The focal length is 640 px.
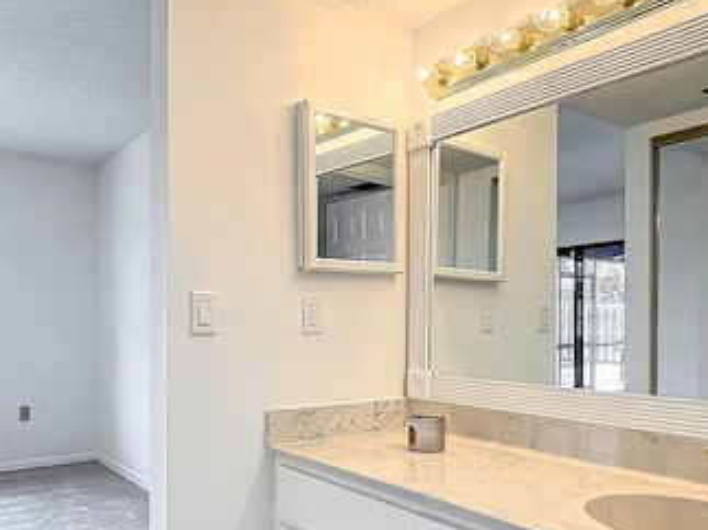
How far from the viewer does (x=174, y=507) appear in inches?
67.7

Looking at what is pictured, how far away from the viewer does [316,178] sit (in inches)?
80.1

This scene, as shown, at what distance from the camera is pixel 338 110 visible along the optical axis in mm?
2120

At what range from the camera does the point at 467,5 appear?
216cm

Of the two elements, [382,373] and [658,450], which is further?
[382,373]

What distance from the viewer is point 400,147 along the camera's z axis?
2.29 m

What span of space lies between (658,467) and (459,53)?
133cm

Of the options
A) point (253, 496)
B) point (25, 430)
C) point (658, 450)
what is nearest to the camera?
point (658, 450)

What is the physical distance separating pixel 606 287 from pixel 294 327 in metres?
0.91

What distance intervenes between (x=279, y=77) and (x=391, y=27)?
0.52m

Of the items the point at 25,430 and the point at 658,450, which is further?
the point at 25,430

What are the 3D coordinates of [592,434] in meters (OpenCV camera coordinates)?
(0.65, 0.46, 1.71)

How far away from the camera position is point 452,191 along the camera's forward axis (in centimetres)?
218

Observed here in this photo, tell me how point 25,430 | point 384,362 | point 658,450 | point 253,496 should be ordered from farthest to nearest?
point 25,430 > point 384,362 > point 253,496 > point 658,450

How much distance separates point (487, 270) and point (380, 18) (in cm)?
94

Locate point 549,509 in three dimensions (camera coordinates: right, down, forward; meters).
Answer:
(0.40, 0.50, 1.28)

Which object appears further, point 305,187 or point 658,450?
point 305,187

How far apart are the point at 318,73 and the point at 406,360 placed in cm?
100

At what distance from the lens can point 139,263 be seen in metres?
4.47

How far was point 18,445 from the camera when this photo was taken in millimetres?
4827

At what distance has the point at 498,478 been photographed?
5.04 feet

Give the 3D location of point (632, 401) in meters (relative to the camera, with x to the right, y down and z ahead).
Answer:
(0.72, 0.36, 1.63)

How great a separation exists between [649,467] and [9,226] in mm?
4798
